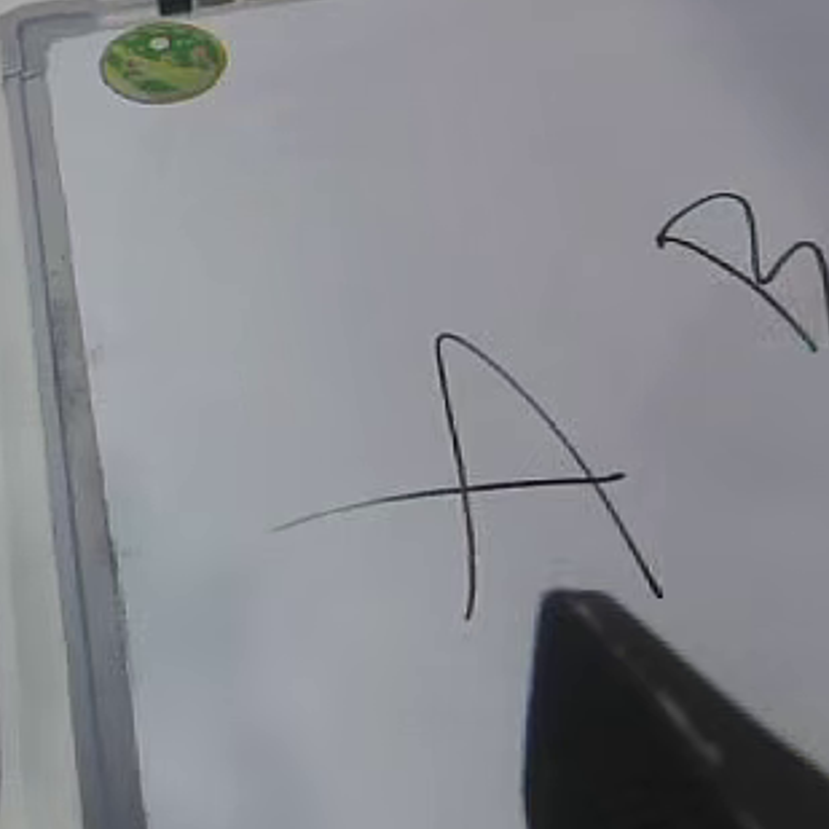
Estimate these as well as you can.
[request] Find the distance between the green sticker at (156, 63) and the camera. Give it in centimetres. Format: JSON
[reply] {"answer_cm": 56.8}
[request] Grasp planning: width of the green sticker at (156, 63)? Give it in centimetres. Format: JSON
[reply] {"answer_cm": 5.3}
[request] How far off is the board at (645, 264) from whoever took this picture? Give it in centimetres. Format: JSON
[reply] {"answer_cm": 48.3}
